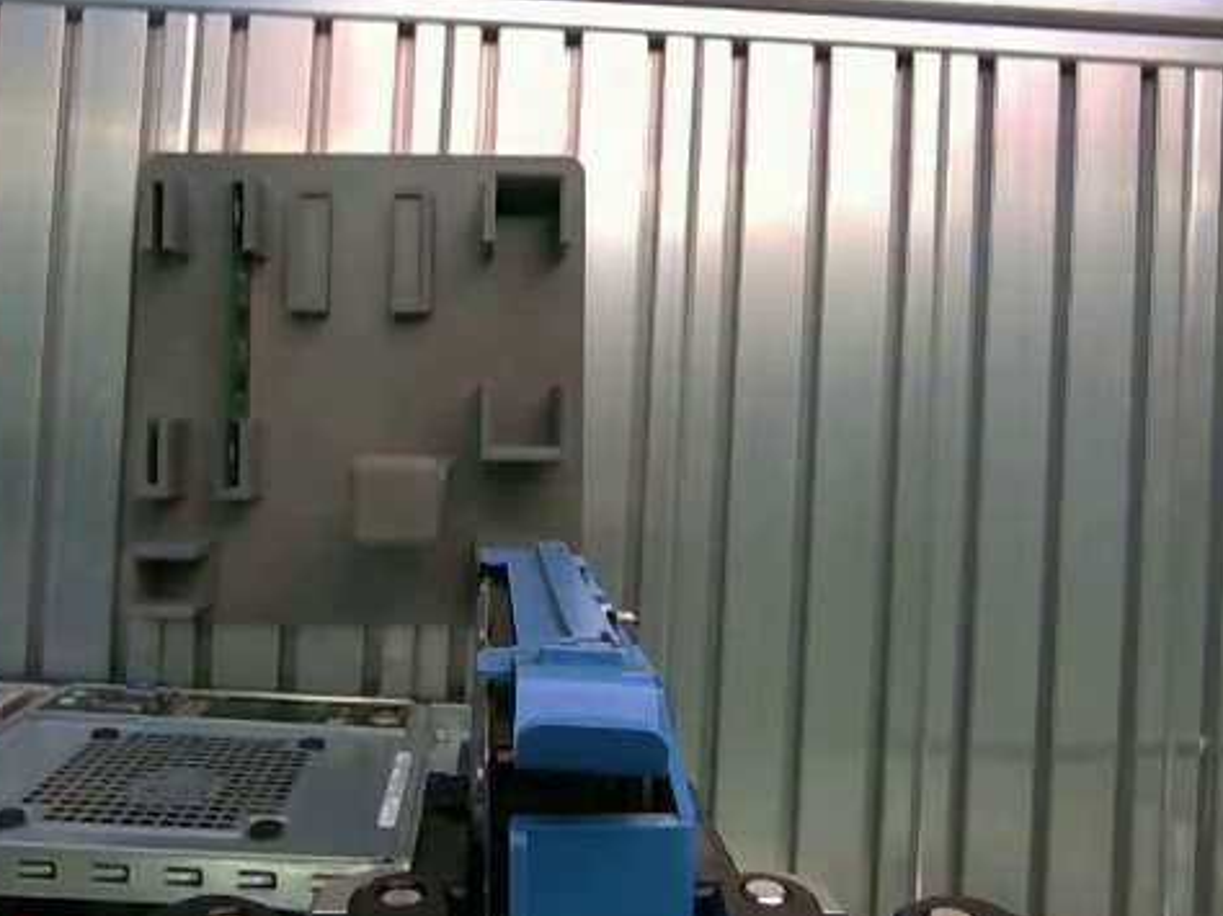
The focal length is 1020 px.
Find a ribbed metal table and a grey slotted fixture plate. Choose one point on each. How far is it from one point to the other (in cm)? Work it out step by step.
Ribbed metal table: at (963, 403), depth ~ 48.3 cm
Grey slotted fixture plate: at (357, 403), depth ~ 46.9 cm
Offset across the image ~ 28.6 cm
Depth offset = 48.3 - 46.9 = 1.4 cm
Distance = sqrt(offset across the image**2 + depth offset**2) = sqrt(28.6**2 + 1.4**2) = 28.6 cm
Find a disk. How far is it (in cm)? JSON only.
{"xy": [576, 749], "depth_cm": 11.5}
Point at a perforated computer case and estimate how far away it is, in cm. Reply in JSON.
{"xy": [135, 775], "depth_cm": 35.9}
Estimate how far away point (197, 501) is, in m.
0.47
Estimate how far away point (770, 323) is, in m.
0.48
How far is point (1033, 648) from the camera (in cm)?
48.0
